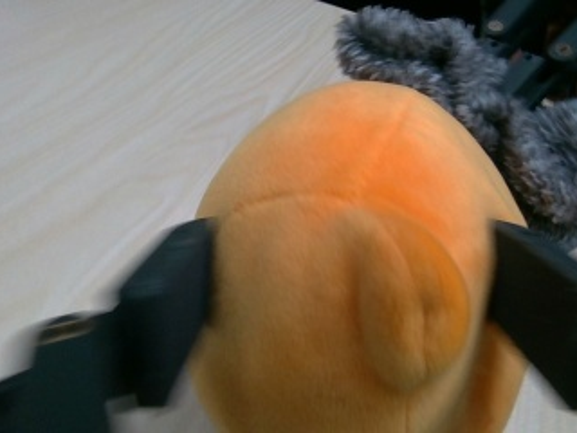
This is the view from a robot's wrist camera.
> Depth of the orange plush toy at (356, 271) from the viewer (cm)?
approx. 8 centimeters
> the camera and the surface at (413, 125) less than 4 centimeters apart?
no
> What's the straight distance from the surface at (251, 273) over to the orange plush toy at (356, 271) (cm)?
approx. 2 centimeters
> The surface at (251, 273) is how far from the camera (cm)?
approx. 8 centimeters
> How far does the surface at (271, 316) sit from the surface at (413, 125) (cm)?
approx. 5 centimeters
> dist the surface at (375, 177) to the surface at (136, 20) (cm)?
approx. 37 centimeters
